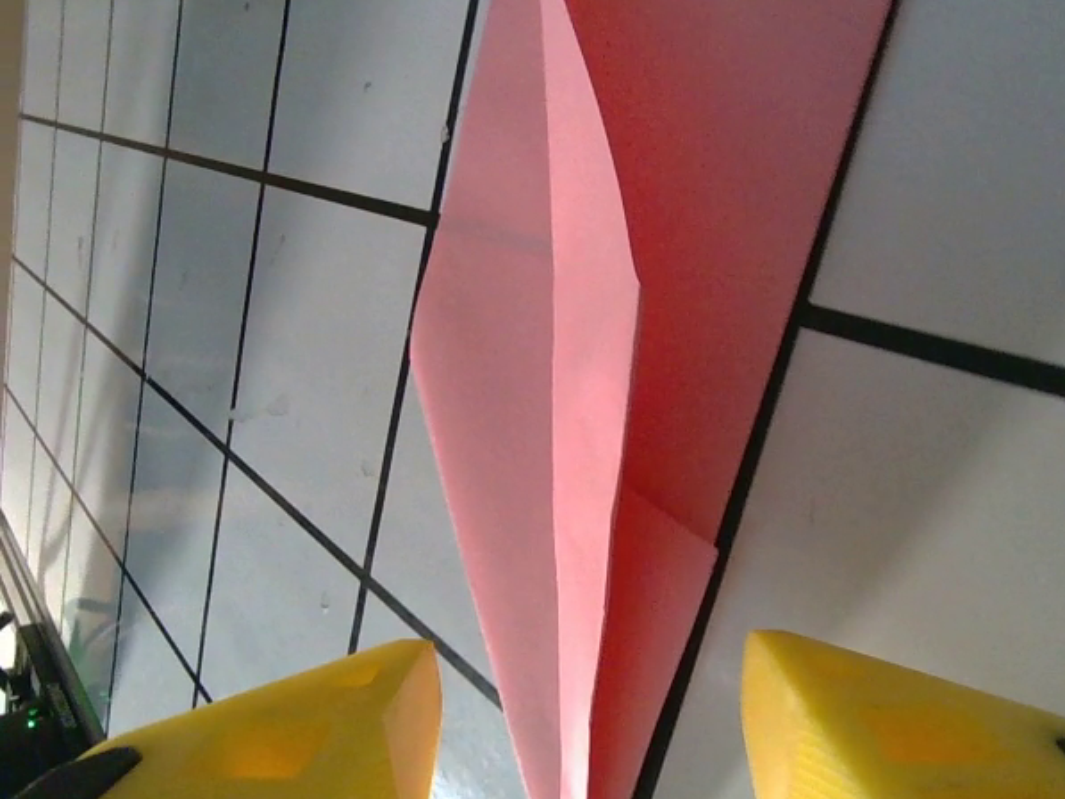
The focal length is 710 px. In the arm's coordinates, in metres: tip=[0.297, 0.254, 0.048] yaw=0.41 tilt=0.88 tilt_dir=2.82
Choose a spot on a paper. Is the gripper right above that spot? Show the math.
Paper: pixel (655, 127)
Spot straight below the gripper: (731, 622)
Error right in the image ~ -0.009 m
Error up in the image ~ 0.089 m
Image right, in the arm's axes = (cos(yaw), sin(yaw)) = (cos(0.41), sin(0.41)) = (0.917, 0.399)
Image up, in the arm's axes = (-sin(yaw), cos(yaw)) = (-0.399, 0.917)
Move = error right * image right + error up * image up = -0.009 * (0.917, 0.399) + 0.089 * (-0.399, 0.917) = (-0.044, 0.078) m
Target = tip + move = (0.297, 0.254) + (-0.044, 0.078) = (0.253, 0.332) m
Distance to move = sqrt((-0.044)**2 + 0.078**2) = 0.090 m
Lined up (within 0.02 m)? 0.090 >= 0.02, so no
